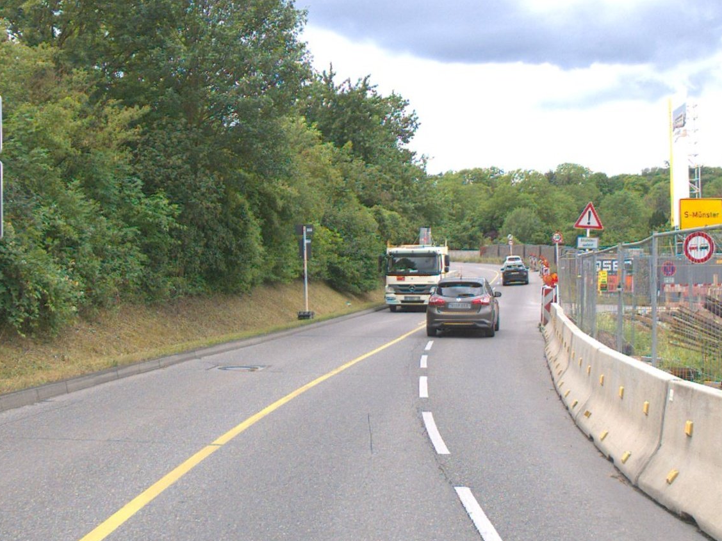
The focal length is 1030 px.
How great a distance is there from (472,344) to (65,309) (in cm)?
960

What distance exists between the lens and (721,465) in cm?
700

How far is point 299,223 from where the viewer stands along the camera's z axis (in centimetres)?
3655

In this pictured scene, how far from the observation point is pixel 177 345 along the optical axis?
803 inches

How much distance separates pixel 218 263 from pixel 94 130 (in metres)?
5.67

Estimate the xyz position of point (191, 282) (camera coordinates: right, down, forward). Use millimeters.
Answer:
(-4646, 296, 28083)

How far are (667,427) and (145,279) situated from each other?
711 inches

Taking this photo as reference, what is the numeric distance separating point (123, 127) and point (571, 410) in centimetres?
1678

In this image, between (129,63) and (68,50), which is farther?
(129,63)

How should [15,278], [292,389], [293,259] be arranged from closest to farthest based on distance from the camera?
[292,389] → [15,278] → [293,259]

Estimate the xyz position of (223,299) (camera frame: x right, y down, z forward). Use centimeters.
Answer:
(-405, 84, 3040)

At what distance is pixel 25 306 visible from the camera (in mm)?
16558

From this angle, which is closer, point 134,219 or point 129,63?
point 134,219

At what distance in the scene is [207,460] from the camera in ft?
28.6

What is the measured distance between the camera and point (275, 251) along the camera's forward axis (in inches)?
1391

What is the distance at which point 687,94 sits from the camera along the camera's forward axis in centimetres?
4494

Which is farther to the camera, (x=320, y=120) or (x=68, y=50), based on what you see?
(x=320, y=120)

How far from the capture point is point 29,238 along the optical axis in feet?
57.0

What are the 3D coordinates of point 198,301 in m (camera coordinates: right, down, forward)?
(-4.42, 0.82, 27.99)

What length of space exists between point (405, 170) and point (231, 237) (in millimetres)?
35027

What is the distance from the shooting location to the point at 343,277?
47.0 metres

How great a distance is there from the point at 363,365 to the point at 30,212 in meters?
6.52

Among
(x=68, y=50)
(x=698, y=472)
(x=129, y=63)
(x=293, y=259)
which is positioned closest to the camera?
(x=698, y=472)
